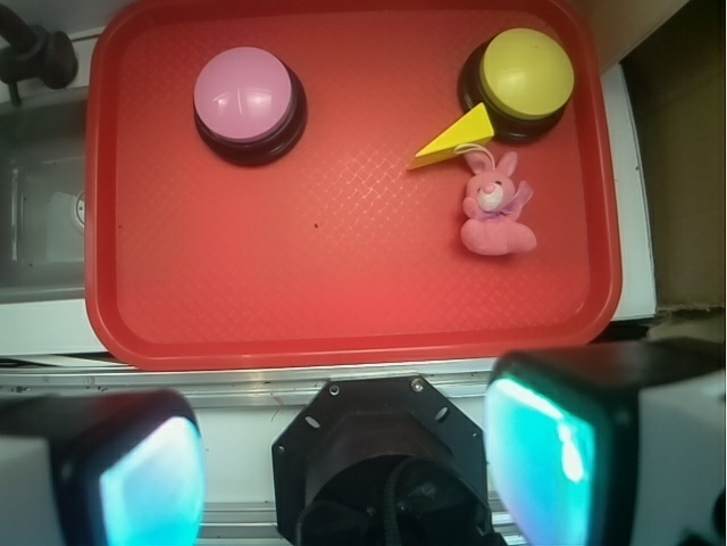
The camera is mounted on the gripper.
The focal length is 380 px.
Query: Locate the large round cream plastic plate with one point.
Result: This image doesn't seem to have a large round cream plastic plate in it.
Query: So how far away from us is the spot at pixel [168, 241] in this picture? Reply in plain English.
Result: Roughly 29.5 centimeters.
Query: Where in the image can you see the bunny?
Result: [496, 211]
